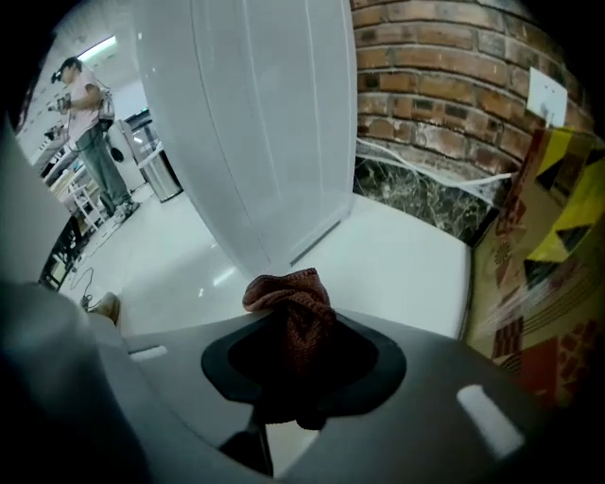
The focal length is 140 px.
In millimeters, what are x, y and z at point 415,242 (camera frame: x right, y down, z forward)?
(247, 12, 270)

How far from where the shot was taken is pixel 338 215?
30.8 cm

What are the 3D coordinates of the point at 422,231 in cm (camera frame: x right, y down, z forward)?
(28.7, -1.5, 29.0)

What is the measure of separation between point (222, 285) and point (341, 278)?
0.224 metres

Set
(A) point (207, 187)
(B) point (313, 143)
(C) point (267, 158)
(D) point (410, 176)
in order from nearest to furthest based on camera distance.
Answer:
(A) point (207, 187), (C) point (267, 158), (B) point (313, 143), (D) point (410, 176)

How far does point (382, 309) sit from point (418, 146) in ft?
1.153

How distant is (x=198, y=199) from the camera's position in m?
0.111

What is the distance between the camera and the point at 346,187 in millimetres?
280

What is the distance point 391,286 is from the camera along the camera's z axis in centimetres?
21.5

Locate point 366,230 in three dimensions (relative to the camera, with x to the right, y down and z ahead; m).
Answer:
(0.143, -0.016, 0.314)

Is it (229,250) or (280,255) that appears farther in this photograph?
(280,255)

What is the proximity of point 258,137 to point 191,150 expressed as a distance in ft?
0.210

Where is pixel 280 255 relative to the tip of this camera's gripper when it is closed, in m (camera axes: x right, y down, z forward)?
(-0.032, -0.023, 0.120)

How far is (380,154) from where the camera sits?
1.028ft

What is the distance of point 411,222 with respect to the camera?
0.312 metres

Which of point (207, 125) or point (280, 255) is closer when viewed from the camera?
point (207, 125)

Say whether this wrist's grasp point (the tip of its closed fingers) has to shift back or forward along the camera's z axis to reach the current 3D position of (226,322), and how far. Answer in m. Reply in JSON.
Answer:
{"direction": "back", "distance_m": 0.035}

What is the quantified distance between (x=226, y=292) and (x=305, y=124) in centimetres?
29.5

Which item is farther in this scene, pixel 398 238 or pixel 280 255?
pixel 398 238

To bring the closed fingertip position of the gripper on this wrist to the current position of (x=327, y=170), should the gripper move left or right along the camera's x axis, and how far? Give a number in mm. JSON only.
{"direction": "right", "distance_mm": 44}

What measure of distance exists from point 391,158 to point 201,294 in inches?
20.73

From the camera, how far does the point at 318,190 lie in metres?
0.222

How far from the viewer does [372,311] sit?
7.60 inches

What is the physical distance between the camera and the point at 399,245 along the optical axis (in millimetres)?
273

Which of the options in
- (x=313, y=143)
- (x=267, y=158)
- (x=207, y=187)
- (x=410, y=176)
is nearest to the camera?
(x=207, y=187)

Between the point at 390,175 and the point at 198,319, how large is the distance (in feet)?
1.736

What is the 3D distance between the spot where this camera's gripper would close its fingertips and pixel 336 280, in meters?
0.148
